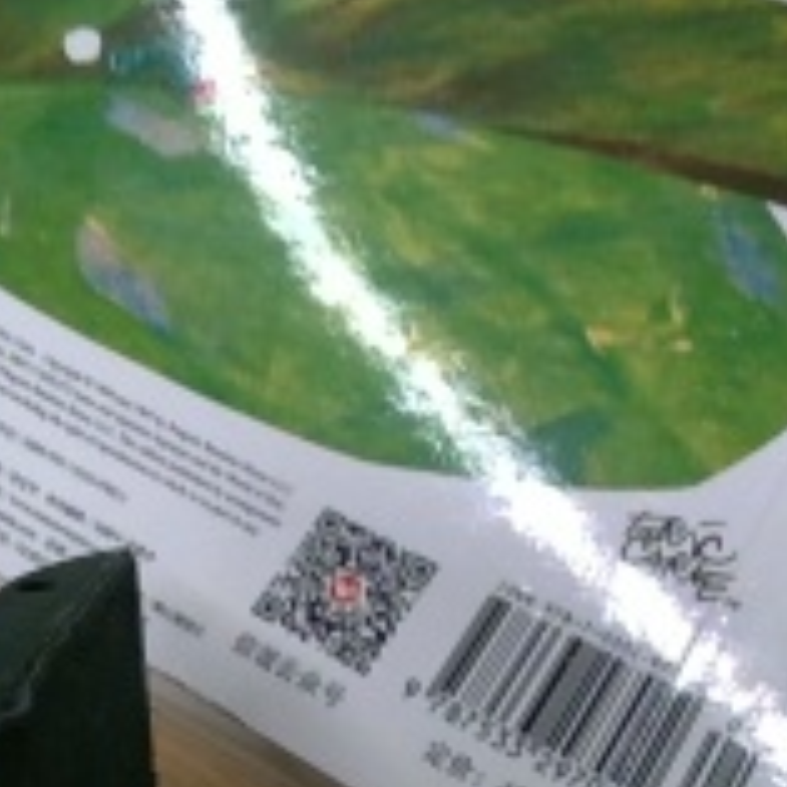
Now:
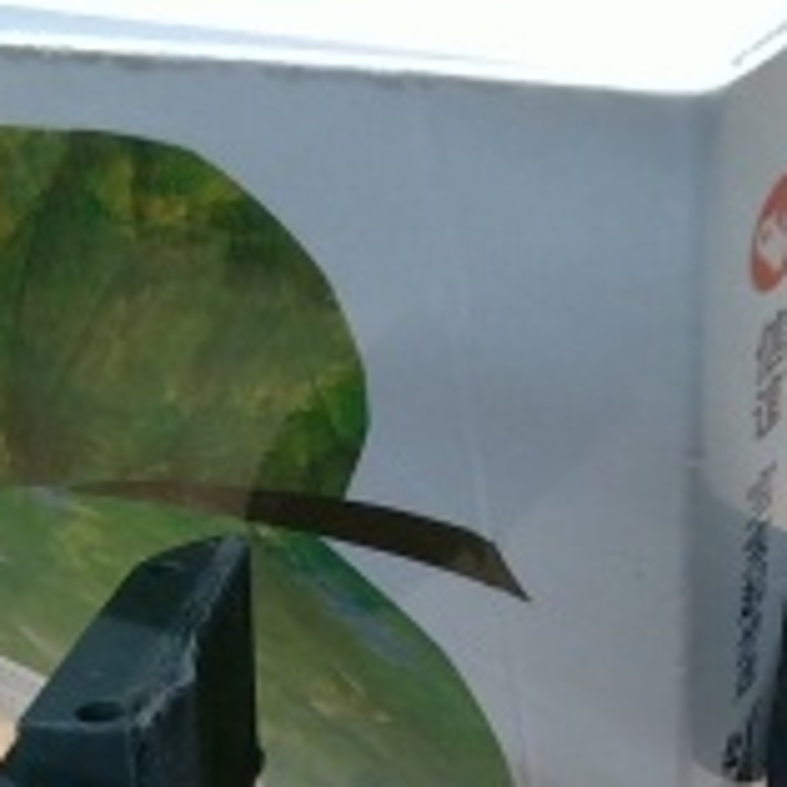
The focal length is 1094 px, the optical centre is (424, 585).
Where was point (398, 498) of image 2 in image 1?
moved
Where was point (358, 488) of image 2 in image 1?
moved
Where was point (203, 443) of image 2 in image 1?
moved
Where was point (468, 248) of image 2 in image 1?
out of view
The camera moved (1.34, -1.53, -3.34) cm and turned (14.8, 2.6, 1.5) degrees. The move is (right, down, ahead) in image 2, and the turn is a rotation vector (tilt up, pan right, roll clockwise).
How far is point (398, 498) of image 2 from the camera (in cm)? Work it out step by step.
In image 1: it moved, so can't triangulate
Depth ≈ 8.0 cm
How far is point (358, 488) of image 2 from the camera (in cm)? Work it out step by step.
In image 1: it moved, so can't triangulate
Depth ≈ 8.2 cm
